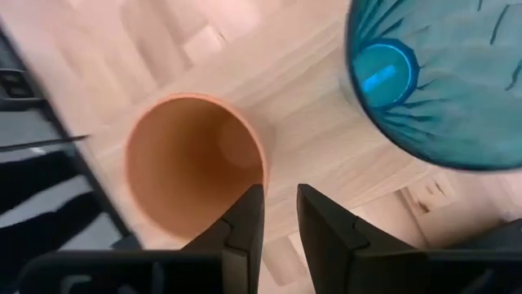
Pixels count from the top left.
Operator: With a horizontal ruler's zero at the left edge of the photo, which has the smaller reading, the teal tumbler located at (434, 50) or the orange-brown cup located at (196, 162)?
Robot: the orange-brown cup
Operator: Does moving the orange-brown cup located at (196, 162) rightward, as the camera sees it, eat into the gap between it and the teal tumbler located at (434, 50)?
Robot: yes
